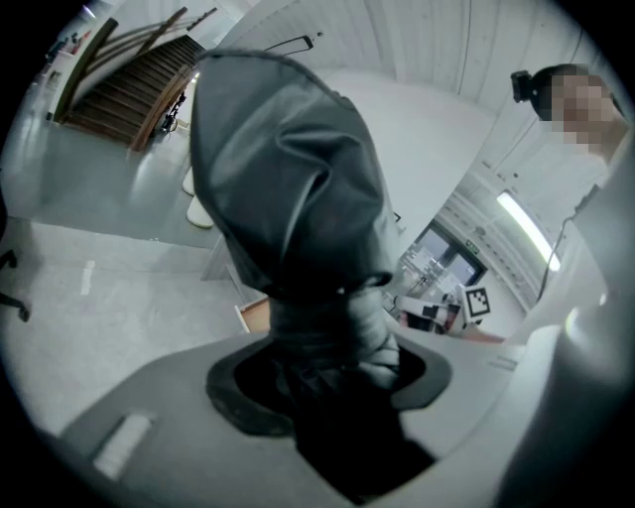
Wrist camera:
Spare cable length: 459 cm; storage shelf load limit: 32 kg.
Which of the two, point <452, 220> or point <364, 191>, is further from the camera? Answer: Point <452, 220> is the more distant one.
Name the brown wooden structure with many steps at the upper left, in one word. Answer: Stairs
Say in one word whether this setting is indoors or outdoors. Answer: Indoors
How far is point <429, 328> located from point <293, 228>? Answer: Around 343 millimeters.
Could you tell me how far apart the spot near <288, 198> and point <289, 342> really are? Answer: Straight line: 75 millimeters.
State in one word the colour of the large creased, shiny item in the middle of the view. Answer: Black
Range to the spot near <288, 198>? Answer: Roughly 62 millimeters from the viewpoint.
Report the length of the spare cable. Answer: 459 cm
